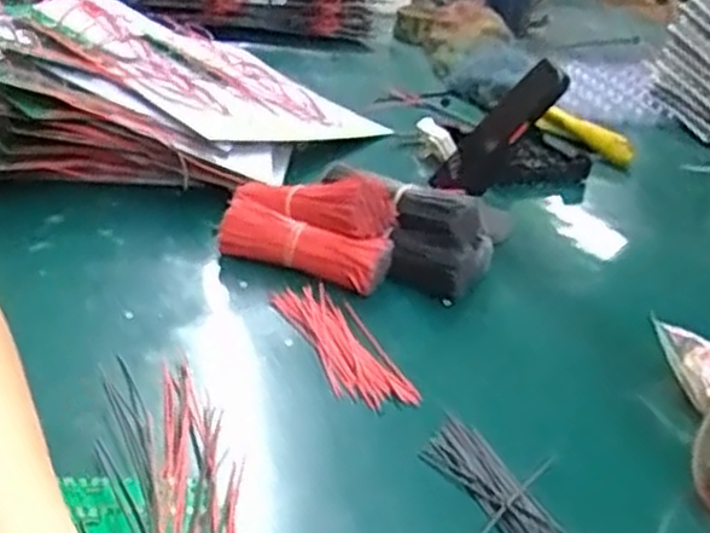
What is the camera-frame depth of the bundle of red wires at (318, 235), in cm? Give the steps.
Opposite edges: (229, 201), (392, 249)
Real size across the view ≈ 12.3 cm
Apparent size = sqrt((392 - 229)^2 + (249 - 201)^2) = 170 px
Focal length ≈ 880 px
Distance from the camera = focal length * real size / apparent size = 880 * 12.3 / 170 = 63.7 cm
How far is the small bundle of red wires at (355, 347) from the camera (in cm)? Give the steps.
Opposite edges: (287, 290), (382, 407)
Real size across the view ≈ 9.3 cm
Apparent size = sqrt((382 - 287)^2 + (407 - 290)^2) = 151 px
Distance from the camera = focal length * real size / apparent size = 880 * 9.3 / 151 = 54.2 cm
